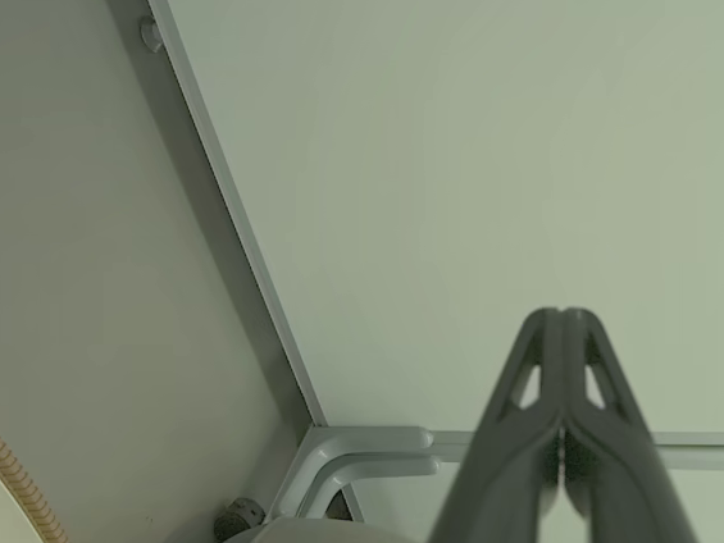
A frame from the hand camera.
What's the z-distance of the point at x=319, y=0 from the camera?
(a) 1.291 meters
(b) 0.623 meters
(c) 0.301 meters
b

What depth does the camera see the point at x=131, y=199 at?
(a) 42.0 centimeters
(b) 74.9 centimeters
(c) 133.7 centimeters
b

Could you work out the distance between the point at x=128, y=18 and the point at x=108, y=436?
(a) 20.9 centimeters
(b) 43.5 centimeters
b

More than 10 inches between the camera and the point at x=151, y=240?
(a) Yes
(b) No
a

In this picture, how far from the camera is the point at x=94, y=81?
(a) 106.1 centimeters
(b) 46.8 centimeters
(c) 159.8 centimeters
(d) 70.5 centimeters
d

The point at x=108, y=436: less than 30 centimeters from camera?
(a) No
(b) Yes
a

